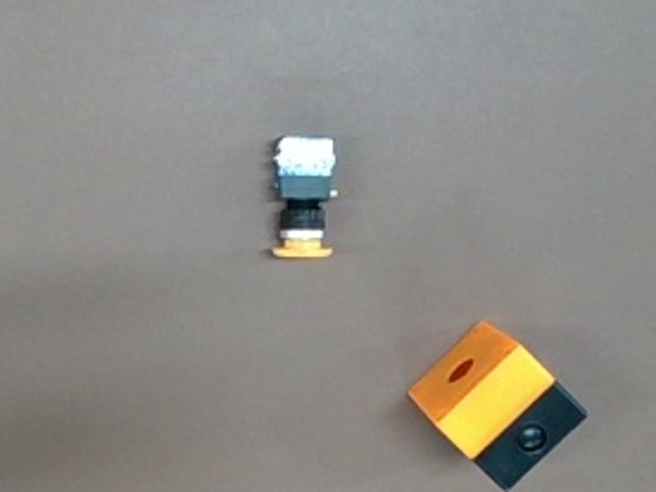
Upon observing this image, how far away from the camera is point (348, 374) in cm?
64.4

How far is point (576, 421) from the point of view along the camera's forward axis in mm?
595

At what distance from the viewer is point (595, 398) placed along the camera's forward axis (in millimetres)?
675

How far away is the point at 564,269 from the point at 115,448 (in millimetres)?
333

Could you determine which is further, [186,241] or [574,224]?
[574,224]

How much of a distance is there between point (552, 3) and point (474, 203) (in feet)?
0.450

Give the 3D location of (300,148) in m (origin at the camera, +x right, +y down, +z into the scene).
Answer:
(-0.019, -0.061, 0.594)

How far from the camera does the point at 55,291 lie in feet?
1.981

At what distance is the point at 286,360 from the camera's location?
636 millimetres

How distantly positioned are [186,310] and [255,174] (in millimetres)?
103

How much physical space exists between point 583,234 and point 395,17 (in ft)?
0.637

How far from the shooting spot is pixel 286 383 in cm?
63.8

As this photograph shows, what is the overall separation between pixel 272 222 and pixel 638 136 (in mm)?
251

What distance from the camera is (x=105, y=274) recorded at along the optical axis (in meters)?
0.608

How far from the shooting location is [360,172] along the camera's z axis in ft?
2.059

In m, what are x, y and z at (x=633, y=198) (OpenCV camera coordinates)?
(0.203, -0.031, 0.660)

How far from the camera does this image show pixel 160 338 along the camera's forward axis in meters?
0.620

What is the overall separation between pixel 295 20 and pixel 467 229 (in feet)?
0.592

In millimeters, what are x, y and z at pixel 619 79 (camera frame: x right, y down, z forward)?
(188, -108, 647)
